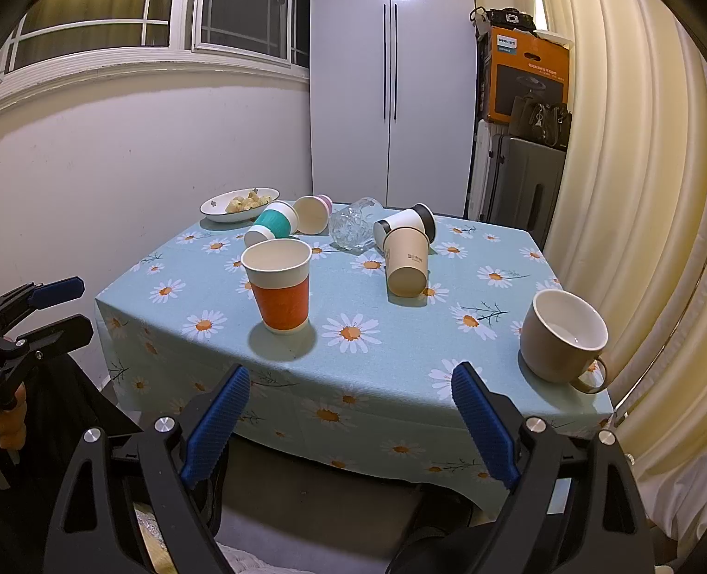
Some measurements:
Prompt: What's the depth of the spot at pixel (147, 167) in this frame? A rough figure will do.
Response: 652mm

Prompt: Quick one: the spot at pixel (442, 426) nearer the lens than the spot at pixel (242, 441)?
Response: yes

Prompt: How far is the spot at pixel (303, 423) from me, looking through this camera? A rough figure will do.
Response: 327mm

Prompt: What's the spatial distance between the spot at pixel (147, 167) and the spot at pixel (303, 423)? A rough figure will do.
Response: 856mm

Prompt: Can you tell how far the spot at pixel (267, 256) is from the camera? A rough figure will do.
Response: 308mm

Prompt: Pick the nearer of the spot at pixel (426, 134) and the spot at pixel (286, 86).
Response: the spot at pixel (286, 86)

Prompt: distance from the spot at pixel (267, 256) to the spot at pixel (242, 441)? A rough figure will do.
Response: 531mm

